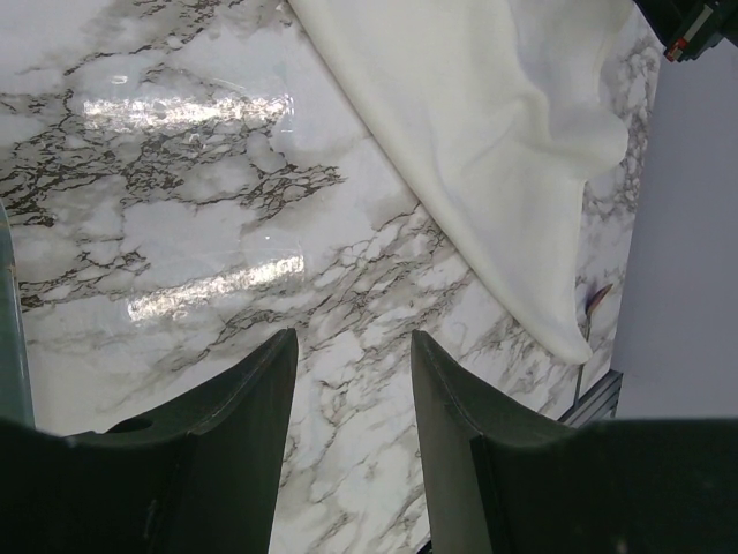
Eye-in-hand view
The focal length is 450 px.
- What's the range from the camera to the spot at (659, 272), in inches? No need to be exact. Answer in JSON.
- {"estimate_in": 27}
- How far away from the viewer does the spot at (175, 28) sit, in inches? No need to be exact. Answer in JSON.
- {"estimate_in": 8}
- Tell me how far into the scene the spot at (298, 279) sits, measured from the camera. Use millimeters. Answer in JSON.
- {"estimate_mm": 272}
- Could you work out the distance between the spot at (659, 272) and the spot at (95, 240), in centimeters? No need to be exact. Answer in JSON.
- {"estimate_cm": 75}
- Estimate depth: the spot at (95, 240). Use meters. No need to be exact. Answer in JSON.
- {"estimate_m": 0.19}
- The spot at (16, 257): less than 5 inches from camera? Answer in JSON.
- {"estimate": false}
